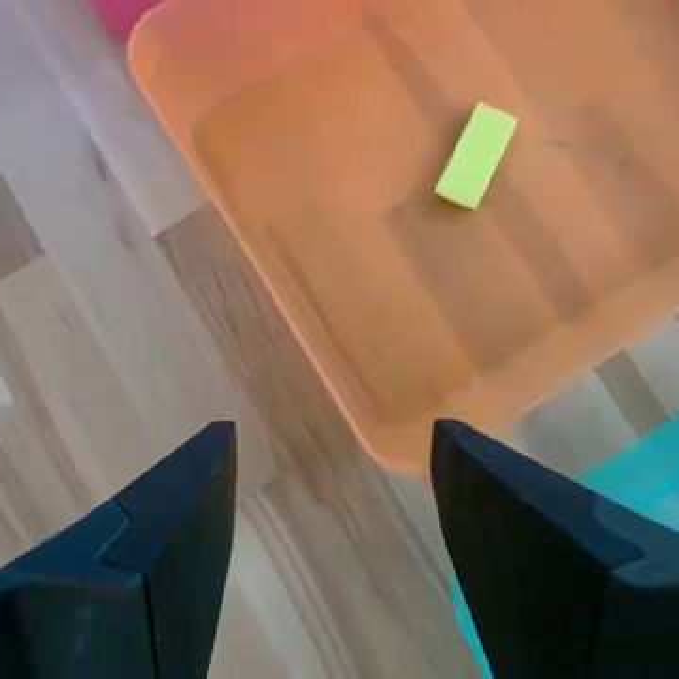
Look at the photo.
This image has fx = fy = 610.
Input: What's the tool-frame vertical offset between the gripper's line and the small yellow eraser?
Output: up: 3.8 centimeters
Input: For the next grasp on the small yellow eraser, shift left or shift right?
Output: right
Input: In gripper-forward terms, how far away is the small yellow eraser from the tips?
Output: around 18.3 centimeters
